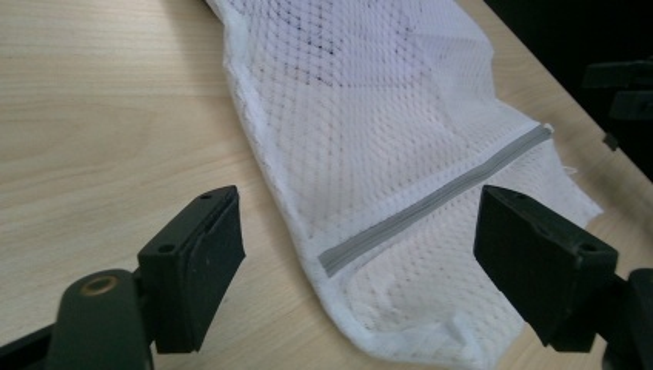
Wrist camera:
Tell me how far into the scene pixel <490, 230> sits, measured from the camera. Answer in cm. 9.0 centimeters
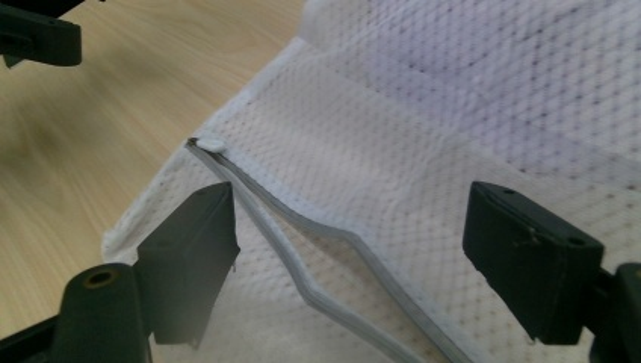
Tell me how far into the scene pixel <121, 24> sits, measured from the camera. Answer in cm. 32.2 centimeters
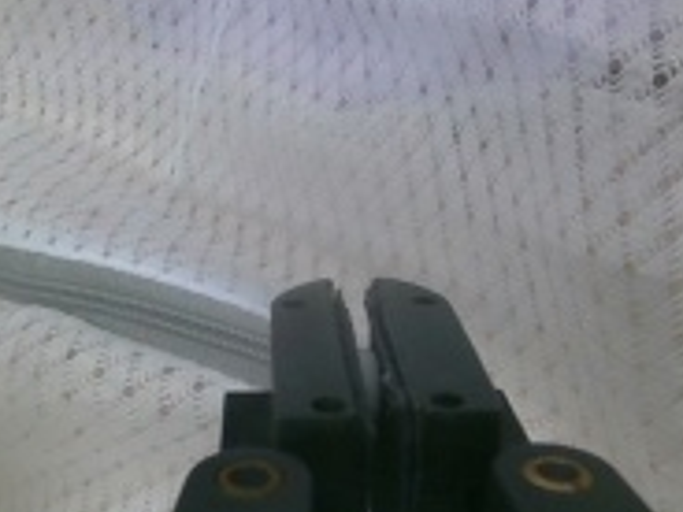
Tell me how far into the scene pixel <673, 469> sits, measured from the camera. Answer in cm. 11.1 centimeters
